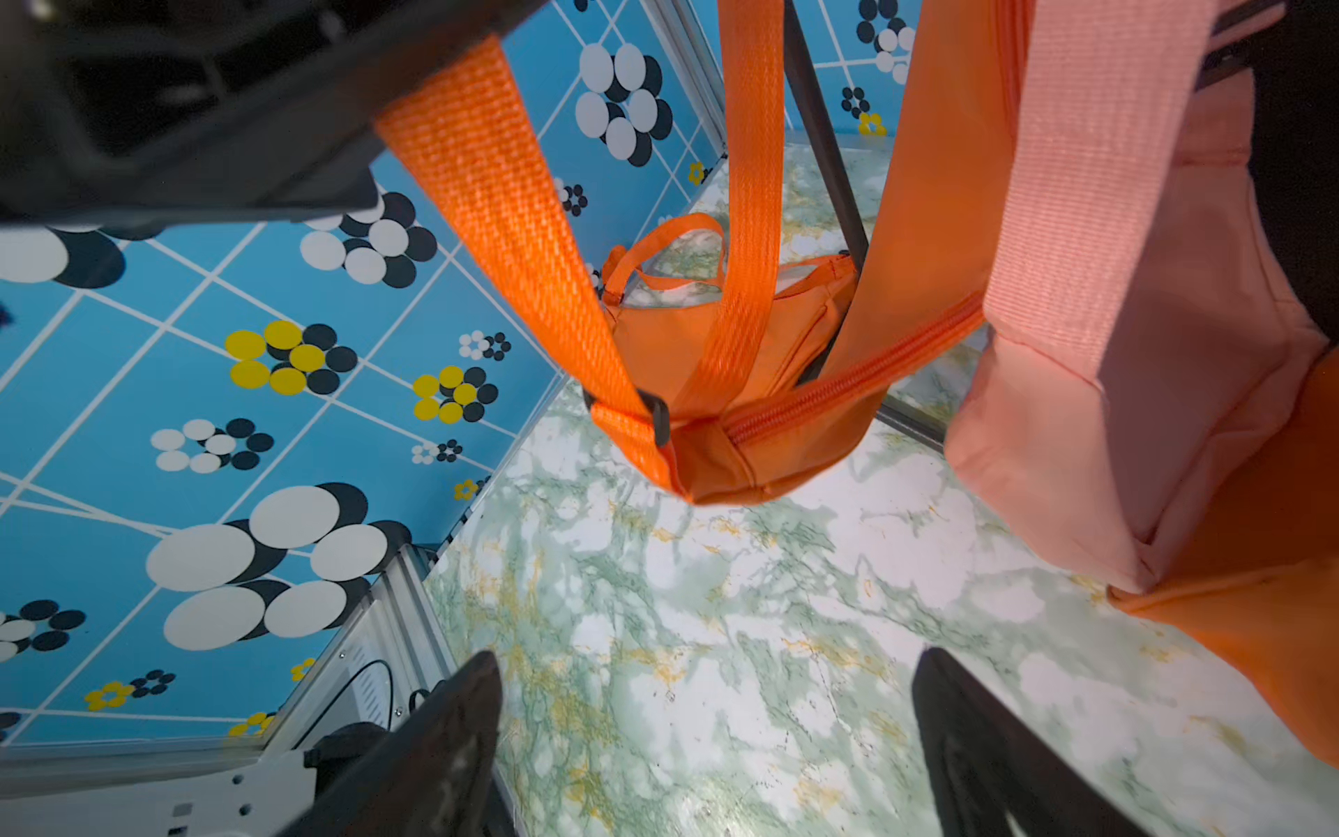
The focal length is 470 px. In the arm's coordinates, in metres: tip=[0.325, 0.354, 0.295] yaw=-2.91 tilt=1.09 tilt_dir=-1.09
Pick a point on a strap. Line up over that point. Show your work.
Strap: pixel (501, 201)
Where the gripper would land: (883, 715)
Gap right in the picture ≈ -0.009 m
Gap up in the picture ≈ 0.067 m
Picture right, in the arm's axes = (cos(yaw), sin(yaw)) = (cos(-2.91), sin(-2.91)) = (-0.973, -0.230)
Picture up, in the arm's axes = (-sin(yaw), cos(yaw)) = (0.230, -0.973)
Move = gap right × picture right + gap up × picture up = -0.009 × (-0.973, -0.230) + 0.067 × (0.230, -0.973) = (0.024, -0.063) m
Goal = tip + move = (0.325, 0.354) + (0.024, -0.063) = (0.349, 0.291) m
Length of the move = √(0.024² + (-0.063)²) = 0.067 m
Already lined up (within 0.02 m)? 0.067 ≥ 0.02, so no
